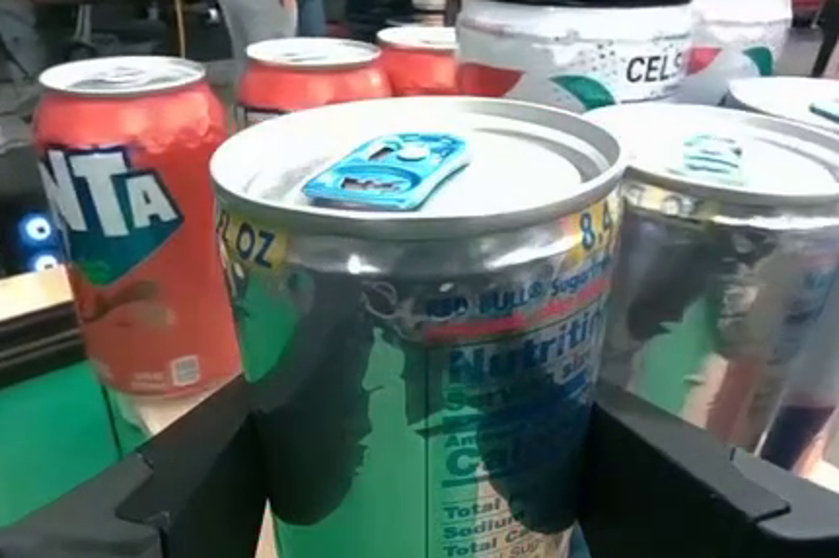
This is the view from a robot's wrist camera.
What's the depth to the silver-and-blue beverage can at [431, 339]? -> 0.067 m
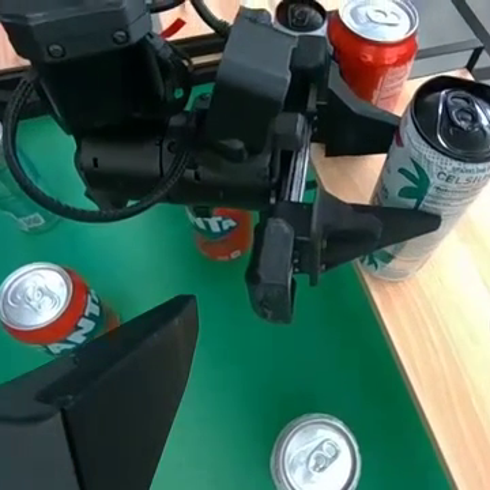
What's the depth to the red can at [373, 34]? -> 0.289 m
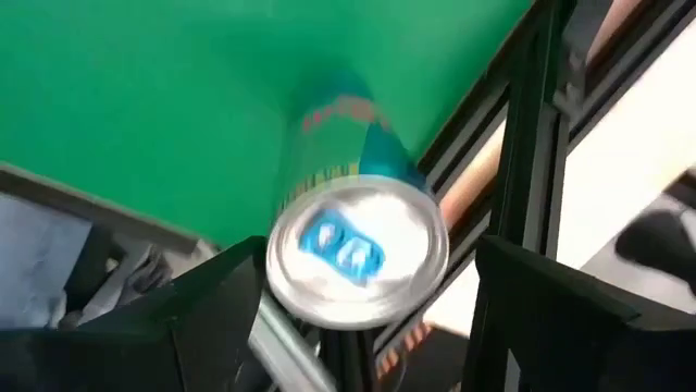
What's the depth to the slim teal-and-silver can at [355, 245]? -> 0.101 m
